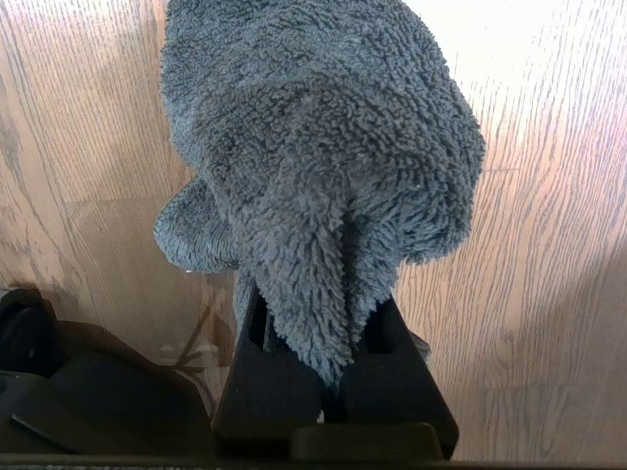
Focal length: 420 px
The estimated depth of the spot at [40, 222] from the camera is 46.6 cm.
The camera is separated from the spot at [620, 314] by 59.4 cm.
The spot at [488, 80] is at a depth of 45.1 cm.
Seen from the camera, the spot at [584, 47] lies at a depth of 45.2 cm.
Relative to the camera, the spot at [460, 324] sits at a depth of 57.9 cm.
